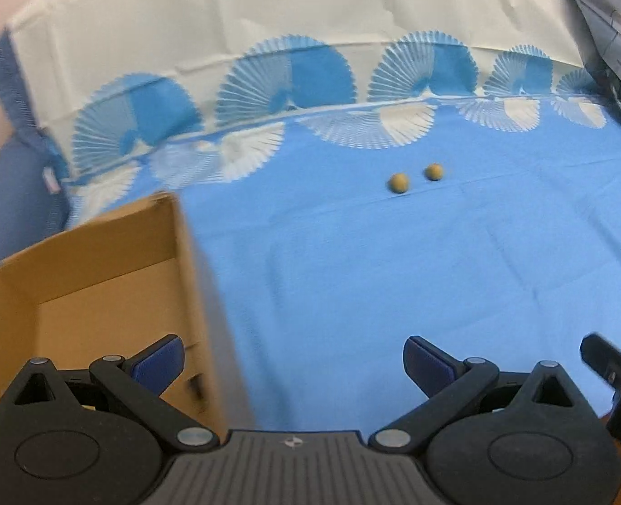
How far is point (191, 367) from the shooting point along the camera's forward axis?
325mm

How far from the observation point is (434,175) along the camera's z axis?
492 mm

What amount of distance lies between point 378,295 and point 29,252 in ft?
1.441

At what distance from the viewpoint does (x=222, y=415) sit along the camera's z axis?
0.208m

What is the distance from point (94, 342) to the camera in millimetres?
344

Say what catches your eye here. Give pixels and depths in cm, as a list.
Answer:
- cardboard box (93, 272): 37.8 cm

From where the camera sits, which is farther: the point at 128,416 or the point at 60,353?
the point at 60,353

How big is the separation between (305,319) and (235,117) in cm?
40.9

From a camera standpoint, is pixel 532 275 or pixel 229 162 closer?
pixel 532 275

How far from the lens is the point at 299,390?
33.1cm

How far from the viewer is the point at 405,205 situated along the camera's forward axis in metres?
0.472

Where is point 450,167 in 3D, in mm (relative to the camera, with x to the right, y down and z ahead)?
(234, -142, 514)

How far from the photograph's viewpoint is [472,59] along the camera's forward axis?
588 mm

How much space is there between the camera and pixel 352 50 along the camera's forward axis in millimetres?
554

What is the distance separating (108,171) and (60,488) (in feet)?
2.227

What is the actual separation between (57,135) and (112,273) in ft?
1.158

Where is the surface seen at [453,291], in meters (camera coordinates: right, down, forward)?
(0.174, 0.047, 0.384)

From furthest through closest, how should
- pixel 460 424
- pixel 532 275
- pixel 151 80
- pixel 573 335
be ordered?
pixel 151 80
pixel 532 275
pixel 573 335
pixel 460 424
